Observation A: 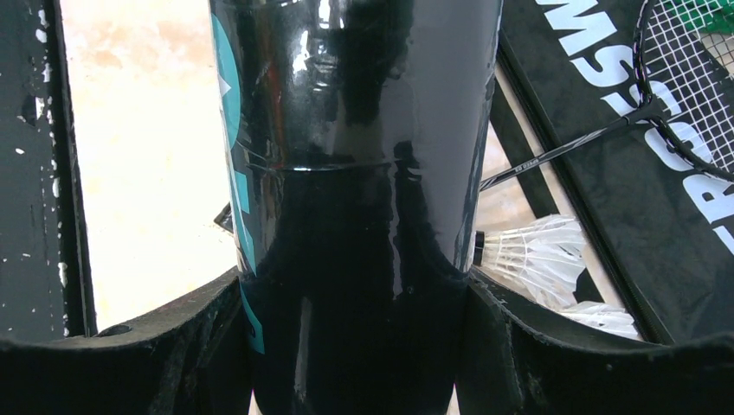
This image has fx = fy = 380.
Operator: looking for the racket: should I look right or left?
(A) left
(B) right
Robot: (B)
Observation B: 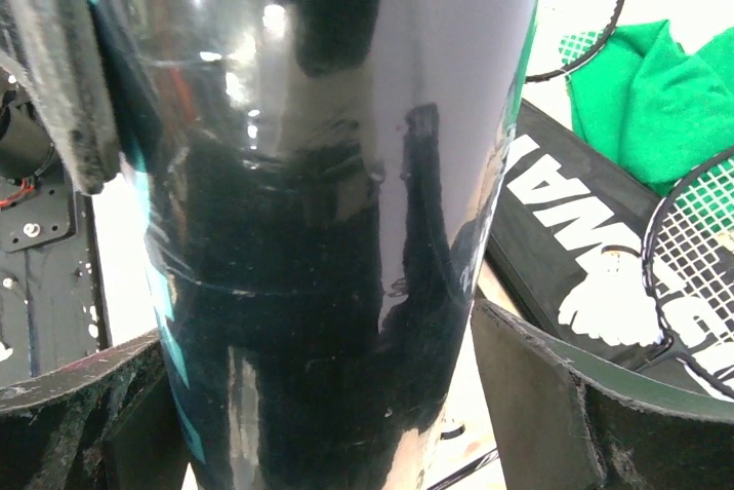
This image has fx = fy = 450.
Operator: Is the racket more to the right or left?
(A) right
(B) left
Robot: (A)
